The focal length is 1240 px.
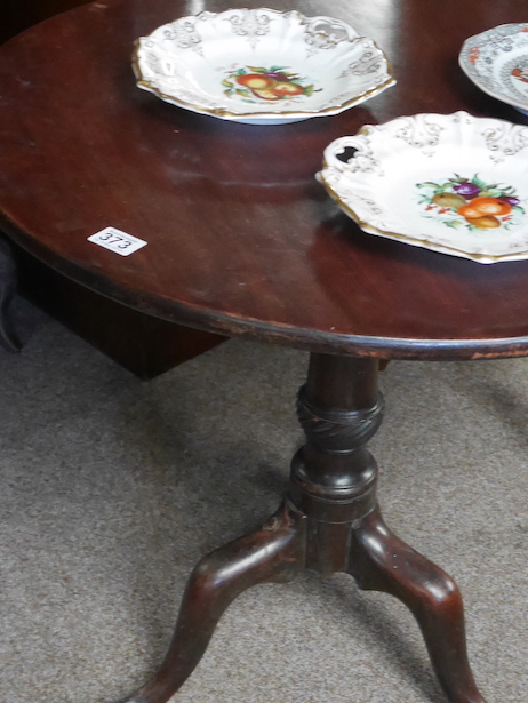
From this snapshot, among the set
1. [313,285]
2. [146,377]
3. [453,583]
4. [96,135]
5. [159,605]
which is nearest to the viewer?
[313,285]

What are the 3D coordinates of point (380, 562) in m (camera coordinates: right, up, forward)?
(0.14, -0.26, 1.51)

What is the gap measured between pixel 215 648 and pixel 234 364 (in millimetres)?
648

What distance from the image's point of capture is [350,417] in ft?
4.68

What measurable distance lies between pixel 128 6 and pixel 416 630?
0.91 m

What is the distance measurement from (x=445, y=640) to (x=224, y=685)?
0.32m

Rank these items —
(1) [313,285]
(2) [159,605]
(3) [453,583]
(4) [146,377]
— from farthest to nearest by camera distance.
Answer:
1. (4) [146,377]
2. (2) [159,605]
3. (3) [453,583]
4. (1) [313,285]

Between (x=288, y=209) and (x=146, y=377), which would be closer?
(x=288, y=209)

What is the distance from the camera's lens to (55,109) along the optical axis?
1.29m

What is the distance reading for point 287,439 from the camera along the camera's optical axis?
6.63ft

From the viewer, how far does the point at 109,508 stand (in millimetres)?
1883

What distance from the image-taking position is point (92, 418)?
205 centimetres

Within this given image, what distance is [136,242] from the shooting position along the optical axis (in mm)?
1084

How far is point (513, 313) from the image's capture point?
3.27 ft

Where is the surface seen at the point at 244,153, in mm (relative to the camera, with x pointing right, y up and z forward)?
(-19, 193, 1215)

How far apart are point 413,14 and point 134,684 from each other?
3.04 feet

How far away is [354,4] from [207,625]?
2.62 ft

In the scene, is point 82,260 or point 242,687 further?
point 242,687

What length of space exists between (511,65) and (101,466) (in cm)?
93

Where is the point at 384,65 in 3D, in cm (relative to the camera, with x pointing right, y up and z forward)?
(13, 30, 131)

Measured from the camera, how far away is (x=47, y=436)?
2012mm

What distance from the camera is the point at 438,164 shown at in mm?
1143

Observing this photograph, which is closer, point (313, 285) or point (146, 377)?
point (313, 285)
